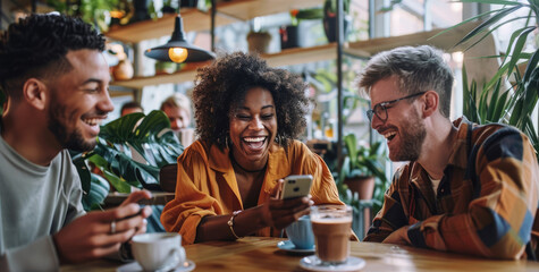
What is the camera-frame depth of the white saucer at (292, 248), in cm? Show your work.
Edge pixels: (277, 242), (314, 252)
Real span parallel to the image plane ≈ 10.3 cm
Span in pixels = √((314 - 277)² + (252 - 242)²) = 38 px
Focal length ≈ 470 px
Distance = focal length × real span / span in pixels = 470 × 10.3 / 38 = 127.4 cm
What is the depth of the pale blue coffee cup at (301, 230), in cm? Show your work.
Edge pixels: (304, 215), (304, 249)
Real span parallel to the image plane ≈ 9.2 cm
Span in pixels = 249 - 215 = 34 px
Distance = focal length × real span / span in pixels = 470 × 9.2 / 34 = 127.2 cm
